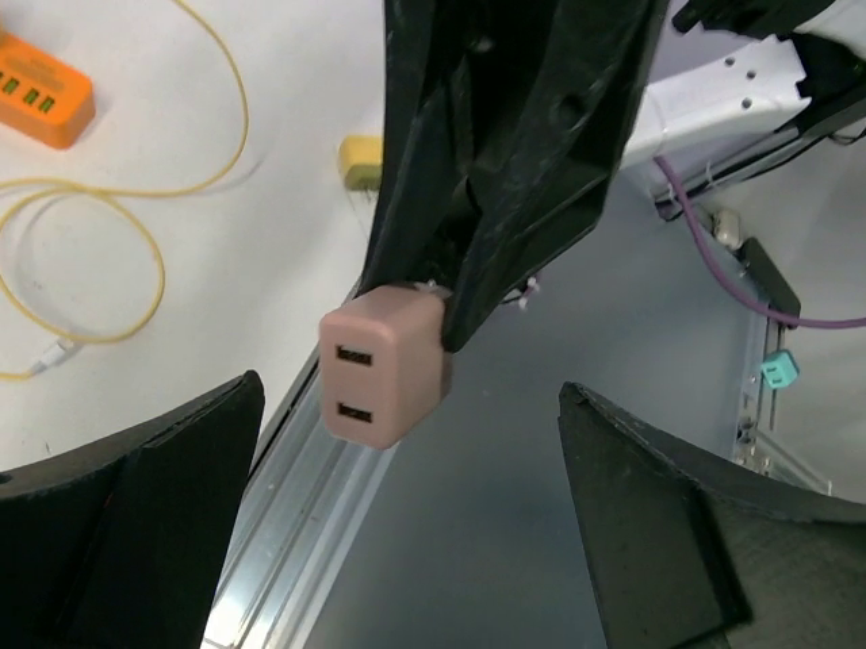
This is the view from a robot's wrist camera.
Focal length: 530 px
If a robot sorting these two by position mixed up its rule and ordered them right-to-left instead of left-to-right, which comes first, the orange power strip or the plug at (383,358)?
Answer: the plug
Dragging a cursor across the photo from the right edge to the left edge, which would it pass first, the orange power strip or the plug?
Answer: the plug
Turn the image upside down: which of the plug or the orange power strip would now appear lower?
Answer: the orange power strip
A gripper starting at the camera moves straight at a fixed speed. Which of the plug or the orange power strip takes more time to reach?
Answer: the orange power strip
